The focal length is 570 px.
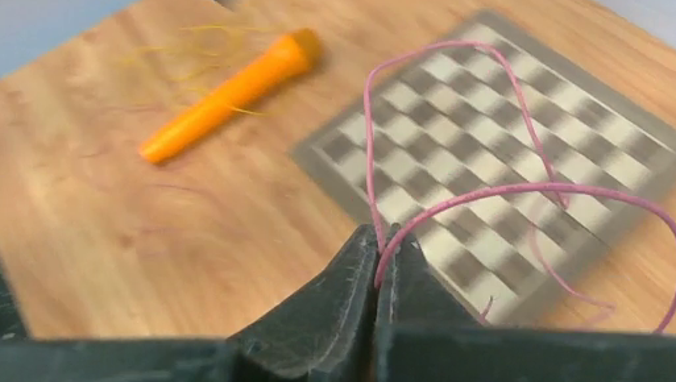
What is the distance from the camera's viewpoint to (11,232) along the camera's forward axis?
0.648m

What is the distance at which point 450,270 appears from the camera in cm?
49.1

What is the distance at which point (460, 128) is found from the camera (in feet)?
1.846

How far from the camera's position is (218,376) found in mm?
36

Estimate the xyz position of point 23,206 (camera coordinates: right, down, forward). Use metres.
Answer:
(-0.345, 0.016, 0.665)

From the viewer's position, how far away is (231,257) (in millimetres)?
574

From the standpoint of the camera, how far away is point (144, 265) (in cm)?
59.1

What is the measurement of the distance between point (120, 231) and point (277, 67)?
0.241m

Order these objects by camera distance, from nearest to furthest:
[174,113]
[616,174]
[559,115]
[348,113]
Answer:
[616,174], [559,115], [348,113], [174,113]

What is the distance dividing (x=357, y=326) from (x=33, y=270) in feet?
2.036

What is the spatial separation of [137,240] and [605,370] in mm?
619

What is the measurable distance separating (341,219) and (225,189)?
0.138 m

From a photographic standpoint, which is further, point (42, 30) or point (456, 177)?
point (42, 30)

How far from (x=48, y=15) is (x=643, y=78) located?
0.767m

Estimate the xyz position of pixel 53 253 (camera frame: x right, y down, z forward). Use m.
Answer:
(-0.292, 0.064, 0.622)

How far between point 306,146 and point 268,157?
55 millimetres

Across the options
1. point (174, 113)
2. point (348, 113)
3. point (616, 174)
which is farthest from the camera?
point (174, 113)

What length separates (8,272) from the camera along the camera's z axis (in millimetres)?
623

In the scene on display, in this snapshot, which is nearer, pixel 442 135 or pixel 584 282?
pixel 584 282

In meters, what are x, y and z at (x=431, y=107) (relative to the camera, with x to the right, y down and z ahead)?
(0.099, -0.088, 0.583)

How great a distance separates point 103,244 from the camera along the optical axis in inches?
24.21

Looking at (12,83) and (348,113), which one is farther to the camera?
(12,83)

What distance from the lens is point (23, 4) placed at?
77.7cm
